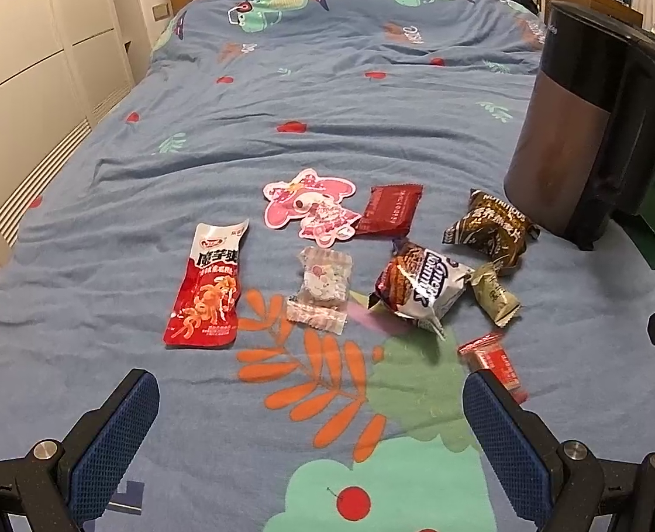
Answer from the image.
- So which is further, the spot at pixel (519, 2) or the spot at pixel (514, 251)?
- The spot at pixel (519, 2)
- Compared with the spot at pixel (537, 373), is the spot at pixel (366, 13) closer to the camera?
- No
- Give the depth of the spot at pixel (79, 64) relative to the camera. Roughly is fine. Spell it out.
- Ninety-five centimetres
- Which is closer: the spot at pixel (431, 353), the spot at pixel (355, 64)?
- The spot at pixel (431, 353)
